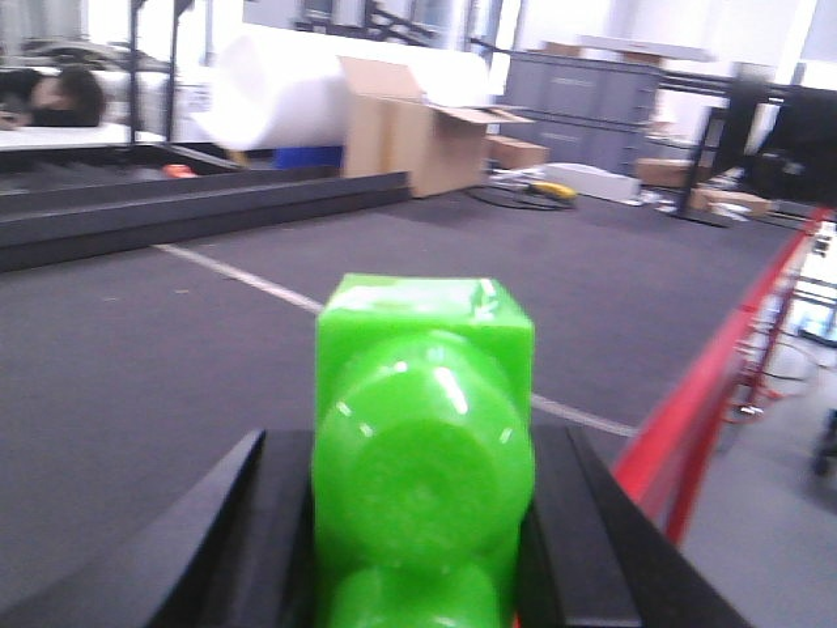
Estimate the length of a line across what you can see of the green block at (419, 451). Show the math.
Physical size ≈ 3.2 cm
Opposite edges: (314, 451), (531, 451)
Apparent size = 531 - 314 = 217 px
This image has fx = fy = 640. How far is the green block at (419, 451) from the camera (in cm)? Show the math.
Depth = focal length * physical size / apparent size = 640 * 3.2 / 217 = 9.4 cm
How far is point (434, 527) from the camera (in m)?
0.092
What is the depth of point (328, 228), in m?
1.465
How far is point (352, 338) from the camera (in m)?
0.104
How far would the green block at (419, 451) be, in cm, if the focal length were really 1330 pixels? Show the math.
Depth = focal length * physical size / apparent size = 1330 * 3.2 / 217 = 19.6 cm
